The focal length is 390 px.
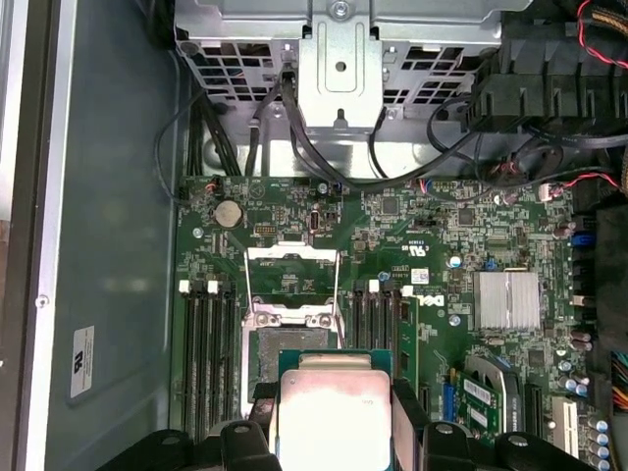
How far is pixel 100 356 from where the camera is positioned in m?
0.195

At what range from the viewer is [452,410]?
0.275m

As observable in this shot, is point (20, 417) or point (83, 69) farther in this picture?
point (83, 69)

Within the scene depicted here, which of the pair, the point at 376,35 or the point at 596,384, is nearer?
the point at 376,35

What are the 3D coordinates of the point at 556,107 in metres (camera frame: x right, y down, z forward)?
(0.145, -0.078, 0.228)

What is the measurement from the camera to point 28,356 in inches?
5.57

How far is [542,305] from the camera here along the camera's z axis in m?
0.292

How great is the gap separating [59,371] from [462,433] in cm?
15.7

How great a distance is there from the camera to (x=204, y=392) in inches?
11.15

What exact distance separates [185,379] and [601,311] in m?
0.295

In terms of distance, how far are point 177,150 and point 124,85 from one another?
0.092 m

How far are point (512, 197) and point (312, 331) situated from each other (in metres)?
0.182

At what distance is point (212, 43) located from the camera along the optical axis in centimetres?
23.1

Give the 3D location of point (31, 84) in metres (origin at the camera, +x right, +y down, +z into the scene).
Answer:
(-0.109, -0.060, 0.149)

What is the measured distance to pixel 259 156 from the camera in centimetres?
31.8

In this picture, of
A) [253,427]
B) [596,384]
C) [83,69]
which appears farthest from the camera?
[596,384]

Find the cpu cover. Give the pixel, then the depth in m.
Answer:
(291, 252), 0.248 m

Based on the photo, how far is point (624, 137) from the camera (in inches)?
8.26
